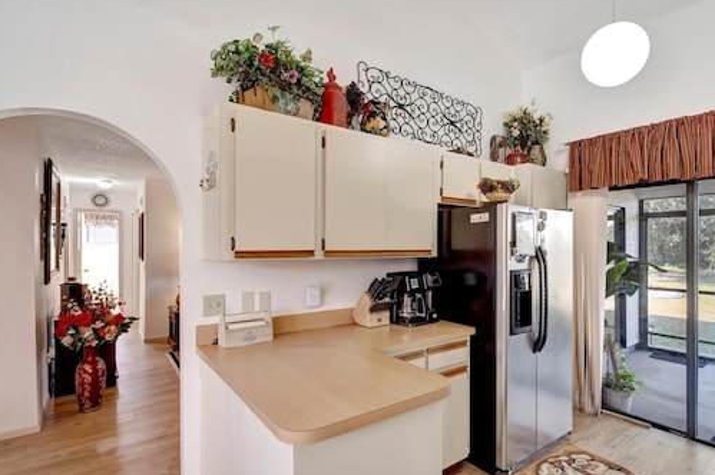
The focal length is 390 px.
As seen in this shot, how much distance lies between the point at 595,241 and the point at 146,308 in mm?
5892

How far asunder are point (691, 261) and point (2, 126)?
17.2 ft

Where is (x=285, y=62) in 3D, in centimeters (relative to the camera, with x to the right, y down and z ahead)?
(-37, -93, 208)

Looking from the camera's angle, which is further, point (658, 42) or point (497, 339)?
point (658, 42)

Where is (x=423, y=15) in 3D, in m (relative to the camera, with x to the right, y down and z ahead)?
(0.54, -1.80, 3.08)

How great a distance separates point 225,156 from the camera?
1.91 metres

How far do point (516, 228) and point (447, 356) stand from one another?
91 centimetres

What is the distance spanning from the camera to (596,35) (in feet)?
6.27

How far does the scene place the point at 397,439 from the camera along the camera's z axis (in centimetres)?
138

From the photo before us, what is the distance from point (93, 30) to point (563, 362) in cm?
344

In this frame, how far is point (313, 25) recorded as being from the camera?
2.58 metres

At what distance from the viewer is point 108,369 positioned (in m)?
4.09

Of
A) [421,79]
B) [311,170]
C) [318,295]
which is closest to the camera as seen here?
[311,170]

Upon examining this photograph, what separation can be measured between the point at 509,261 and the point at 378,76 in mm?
1638

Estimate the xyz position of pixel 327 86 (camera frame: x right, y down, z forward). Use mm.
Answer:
(-172, -913, 2345)

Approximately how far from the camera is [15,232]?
122 inches

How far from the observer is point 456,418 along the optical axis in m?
2.35

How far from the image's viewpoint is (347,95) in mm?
2470

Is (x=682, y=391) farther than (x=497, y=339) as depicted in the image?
Yes

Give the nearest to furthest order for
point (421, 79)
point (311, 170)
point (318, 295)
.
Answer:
point (311, 170) → point (318, 295) → point (421, 79)

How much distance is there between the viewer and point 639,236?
311cm

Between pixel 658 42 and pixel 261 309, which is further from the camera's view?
pixel 658 42

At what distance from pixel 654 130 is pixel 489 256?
1733 millimetres
